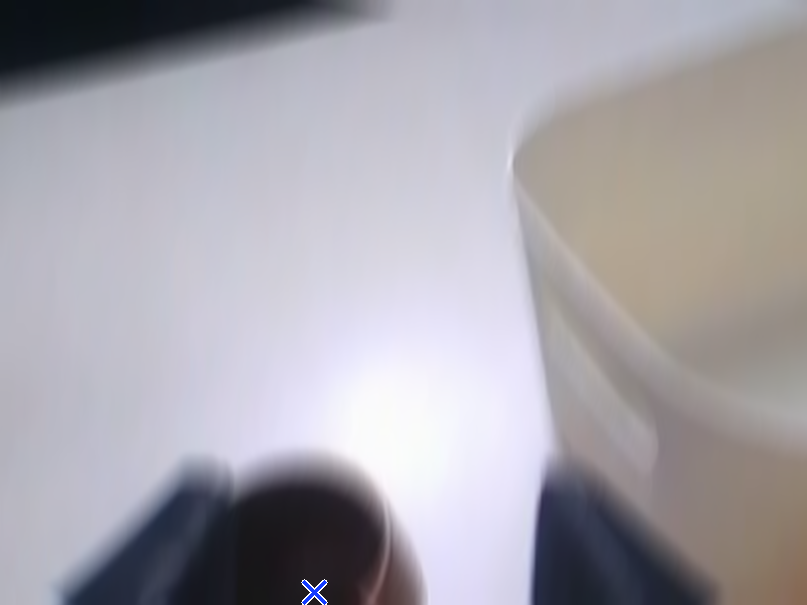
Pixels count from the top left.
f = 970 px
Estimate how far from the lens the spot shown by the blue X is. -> 14.1 inches.
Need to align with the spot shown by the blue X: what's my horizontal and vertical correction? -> Left: 1.0 inches, then down: 6.2 inches.
